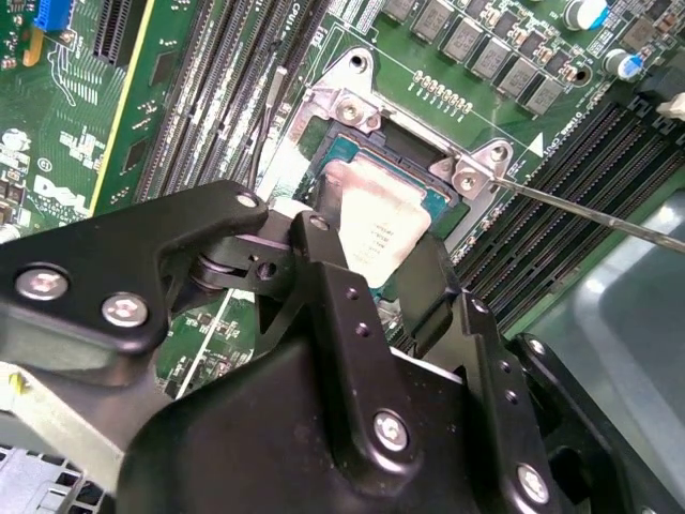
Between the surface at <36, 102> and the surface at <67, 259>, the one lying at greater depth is the surface at <36, 102>.
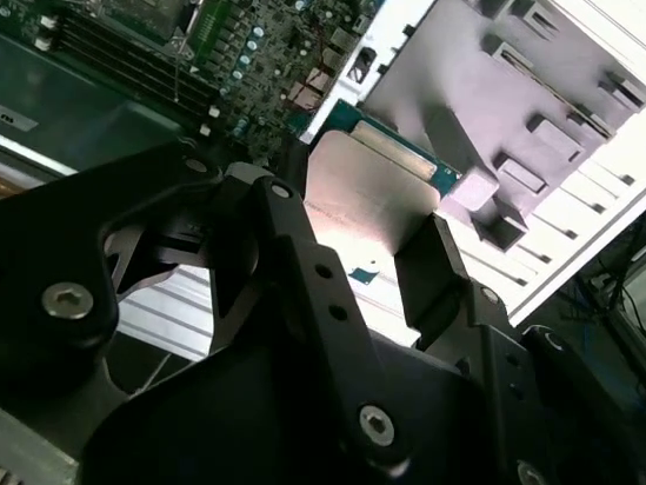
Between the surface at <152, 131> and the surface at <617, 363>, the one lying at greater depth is the surface at <617, 363>.
